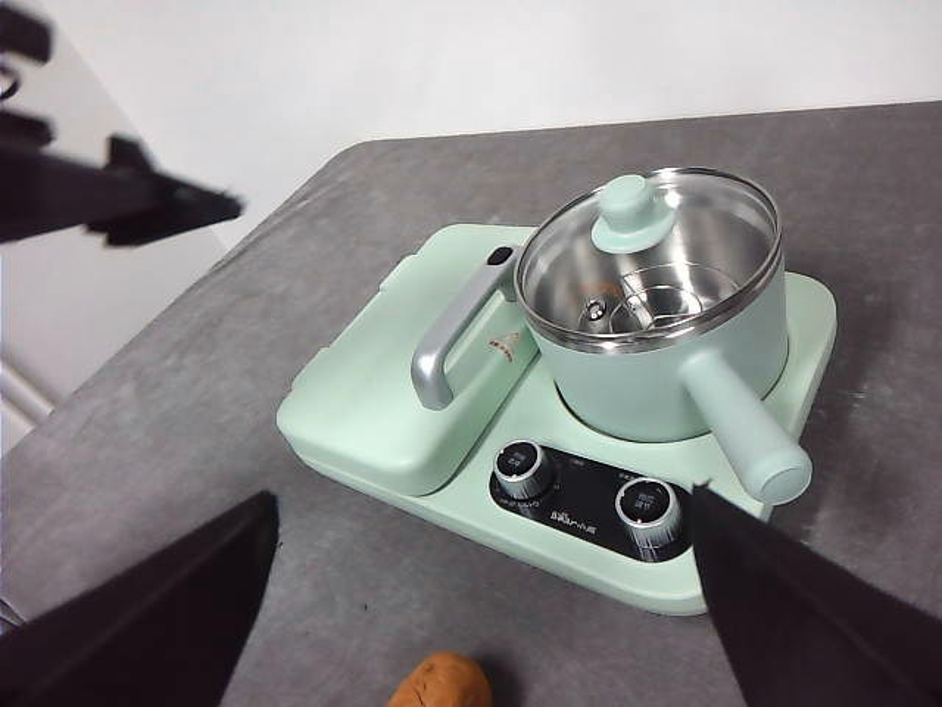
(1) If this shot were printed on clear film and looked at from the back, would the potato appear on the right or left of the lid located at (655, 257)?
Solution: Right.
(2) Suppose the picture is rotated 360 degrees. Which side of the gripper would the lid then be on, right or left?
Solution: Right.
